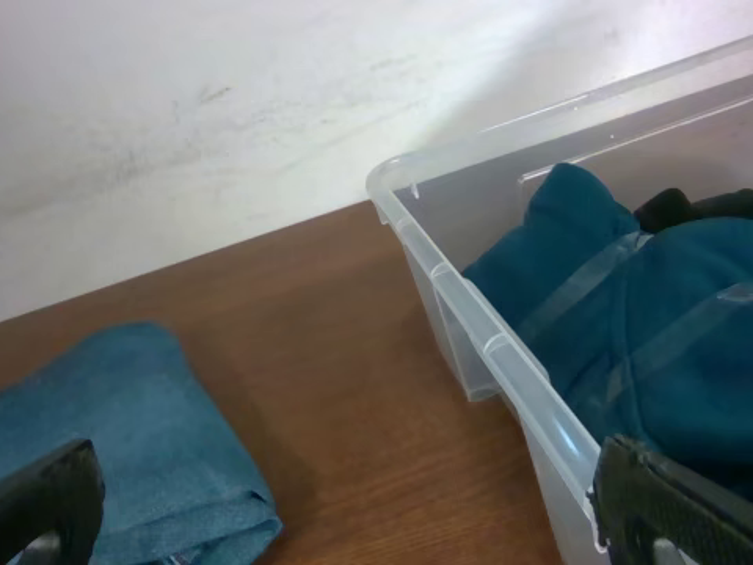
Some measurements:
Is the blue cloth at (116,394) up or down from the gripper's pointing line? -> down
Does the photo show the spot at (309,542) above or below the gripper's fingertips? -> below
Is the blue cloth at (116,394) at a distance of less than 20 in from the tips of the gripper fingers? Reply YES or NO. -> YES
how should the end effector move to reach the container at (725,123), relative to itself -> right by 9.7 in, up by 0.8 in, forward by 10.9 in
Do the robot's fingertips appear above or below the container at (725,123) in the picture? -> below
